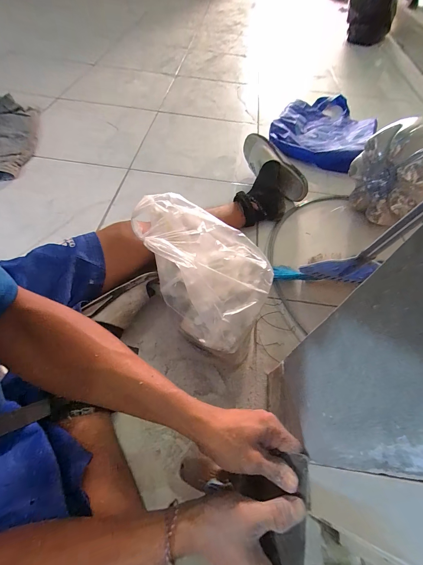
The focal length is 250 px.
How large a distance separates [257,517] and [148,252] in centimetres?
40.6

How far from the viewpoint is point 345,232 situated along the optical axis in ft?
2.320

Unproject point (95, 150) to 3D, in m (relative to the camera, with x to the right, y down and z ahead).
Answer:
(-0.375, -0.426, 0.820)

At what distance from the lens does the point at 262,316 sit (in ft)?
1.748

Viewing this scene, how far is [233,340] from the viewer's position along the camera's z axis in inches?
15.51

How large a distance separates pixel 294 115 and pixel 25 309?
115.3cm

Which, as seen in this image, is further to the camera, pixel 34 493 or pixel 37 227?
pixel 37 227

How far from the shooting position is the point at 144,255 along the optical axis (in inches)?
19.08

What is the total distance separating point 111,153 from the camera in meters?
0.811

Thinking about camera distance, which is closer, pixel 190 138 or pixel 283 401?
pixel 283 401

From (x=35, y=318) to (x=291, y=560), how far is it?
319 mm

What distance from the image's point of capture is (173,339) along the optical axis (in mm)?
498

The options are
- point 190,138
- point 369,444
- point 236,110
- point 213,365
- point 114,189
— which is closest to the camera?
point 369,444

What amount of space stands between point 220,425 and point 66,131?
1.017 meters

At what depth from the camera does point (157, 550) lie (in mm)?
228

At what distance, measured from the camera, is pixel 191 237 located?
0.428 m

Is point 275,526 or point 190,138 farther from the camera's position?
point 190,138

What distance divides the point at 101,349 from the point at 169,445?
0.800ft

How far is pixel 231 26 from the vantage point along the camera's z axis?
6.411ft

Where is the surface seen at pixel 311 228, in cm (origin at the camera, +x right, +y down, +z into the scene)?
(27.6, -14.7, 70.0)

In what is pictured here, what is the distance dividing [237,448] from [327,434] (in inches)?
3.45

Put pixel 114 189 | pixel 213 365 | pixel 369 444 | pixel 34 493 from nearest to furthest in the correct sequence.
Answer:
pixel 369 444
pixel 34 493
pixel 213 365
pixel 114 189

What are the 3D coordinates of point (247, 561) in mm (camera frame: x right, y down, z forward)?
(32, 244, 222)
